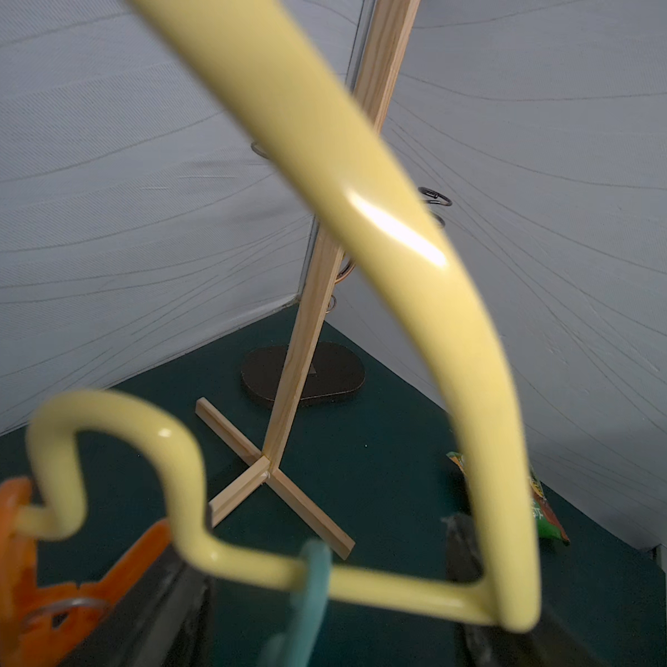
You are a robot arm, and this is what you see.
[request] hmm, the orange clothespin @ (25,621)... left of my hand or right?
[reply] left
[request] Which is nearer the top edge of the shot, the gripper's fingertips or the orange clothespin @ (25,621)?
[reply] the gripper's fingertips
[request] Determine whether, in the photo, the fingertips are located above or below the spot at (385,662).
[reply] above
